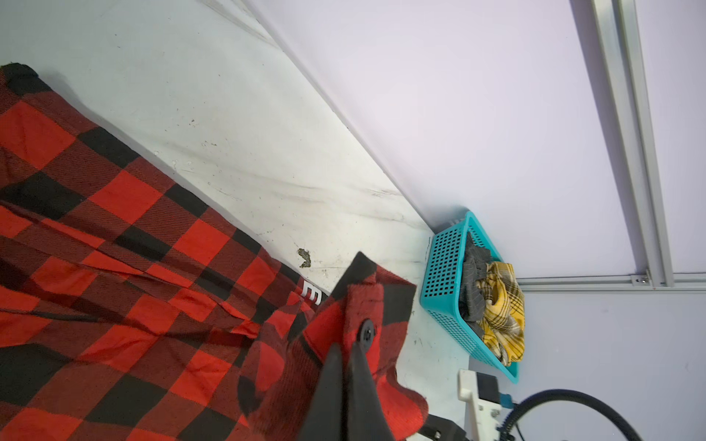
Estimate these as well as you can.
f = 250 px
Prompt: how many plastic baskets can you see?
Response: There is one plastic basket in view.

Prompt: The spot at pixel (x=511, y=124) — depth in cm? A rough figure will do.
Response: About 44 centimetres.

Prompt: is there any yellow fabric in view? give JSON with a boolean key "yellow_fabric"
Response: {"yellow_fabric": true}

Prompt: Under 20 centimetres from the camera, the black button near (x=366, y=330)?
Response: Yes

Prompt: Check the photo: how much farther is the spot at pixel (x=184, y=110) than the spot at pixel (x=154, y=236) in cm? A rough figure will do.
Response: It's 6 centimetres deeper.

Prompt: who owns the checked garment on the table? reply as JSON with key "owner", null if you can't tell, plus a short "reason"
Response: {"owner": null, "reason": "the photo doesn't show who owns it"}

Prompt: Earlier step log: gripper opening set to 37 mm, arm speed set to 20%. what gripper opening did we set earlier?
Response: 37 mm

